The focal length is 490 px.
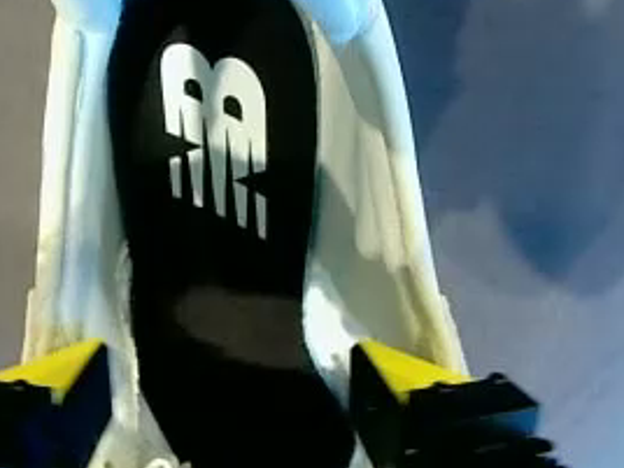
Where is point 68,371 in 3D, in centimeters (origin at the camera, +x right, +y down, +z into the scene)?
(-4.9, 3.0, 9.0)

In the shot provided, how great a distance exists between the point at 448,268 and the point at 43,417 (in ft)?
0.547

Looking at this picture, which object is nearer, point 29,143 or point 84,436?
point 84,436

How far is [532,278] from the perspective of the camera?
0.210 meters

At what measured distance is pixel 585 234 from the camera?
20.5 cm

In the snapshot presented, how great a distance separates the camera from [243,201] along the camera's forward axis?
150 millimetres

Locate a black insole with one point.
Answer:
(213,268)

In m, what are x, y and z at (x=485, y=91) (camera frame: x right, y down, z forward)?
(0.068, -0.052, 0.175)

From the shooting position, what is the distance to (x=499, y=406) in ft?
0.276

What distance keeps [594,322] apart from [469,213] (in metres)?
0.109

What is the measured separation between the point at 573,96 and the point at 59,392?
20.5 centimetres

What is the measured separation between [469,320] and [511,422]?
0.453 feet

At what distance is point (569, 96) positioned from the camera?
0.180m

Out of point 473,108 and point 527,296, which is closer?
point 473,108

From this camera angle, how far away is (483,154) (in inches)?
7.28

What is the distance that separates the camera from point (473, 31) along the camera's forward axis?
0.545 feet

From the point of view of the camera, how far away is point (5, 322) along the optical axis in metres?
0.194

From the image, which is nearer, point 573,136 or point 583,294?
point 573,136
